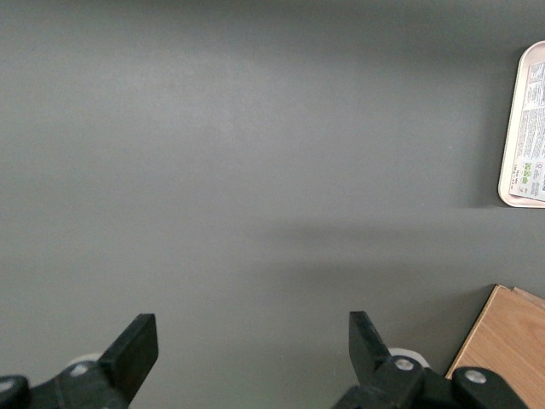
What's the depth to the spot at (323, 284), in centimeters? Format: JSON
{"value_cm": 59.3}

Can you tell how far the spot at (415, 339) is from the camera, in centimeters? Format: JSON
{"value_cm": 63.0}

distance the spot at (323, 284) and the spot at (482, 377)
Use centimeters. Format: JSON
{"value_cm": 51.2}

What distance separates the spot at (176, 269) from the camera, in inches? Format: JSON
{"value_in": 23.1}

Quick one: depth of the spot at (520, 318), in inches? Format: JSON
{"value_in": 20.6}

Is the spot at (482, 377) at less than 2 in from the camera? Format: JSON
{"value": false}

